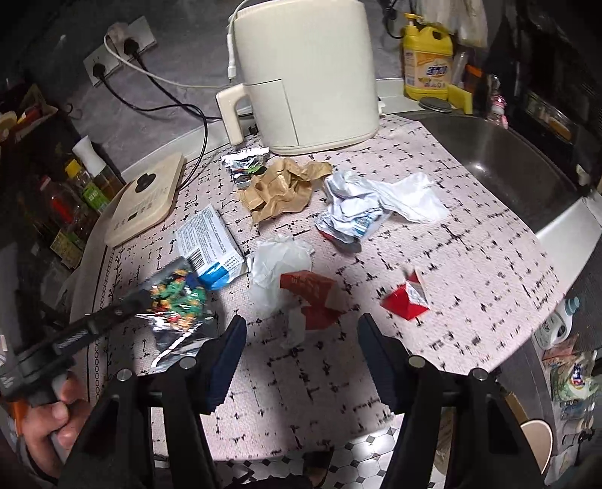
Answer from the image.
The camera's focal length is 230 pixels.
How much more distant than the point at (336, 340) is the point at (255, 86)? (Unit: m) The point at (255, 86) is farther by 0.065 m.
From the viewpoint of this shot, is the point at (354, 342) under 0.3 m away? (Y/N) Y
Is the point at (283, 118) farther from the camera than the point at (412, 214), or is it the other way around? The point at (283, 118) is farther.
For this image, is the camera closer to the point at (318, 127) or not, when compared with the point at (225, 289)? (Y/N) N
What's the 3D distance the point at (225, 289) to the point at (255, 86)? (Unit: m) My estimate is 0.270 m.
how far between the point at (336, 340) and the point at (412, 214)
(Unit: m) Best guess: 0.151 m.
